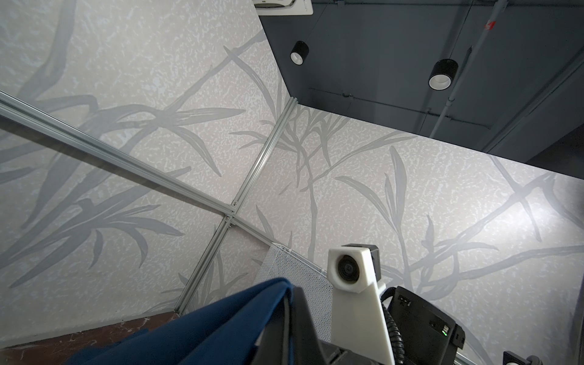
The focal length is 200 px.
I want to know how far point (422,304) is from the camera. (Unit: inches) Roughly is fine. -> About 8 inches.
What's the depth to point (240,61) (inches)? Roughly is fine. -> About 26 inches.
What's the range from the camera to point (91,154) (inches)? Roughly is fine. -> About 16 inches.
distance from camera to point (241,238) (inches)? Roughly is fine. -> About 33 inches.
So how far away from us is point (272,107) in this picture (inches)? Roughly is fine. -> About 34 inches.
Give the depth of point (80,60) relative to the camera. (Unit: inches) Roughly is fine. -> About 15 inches.
Find the depth of point (115,254). (Unit: inches) Roughly is fine. -> About 21 inches.
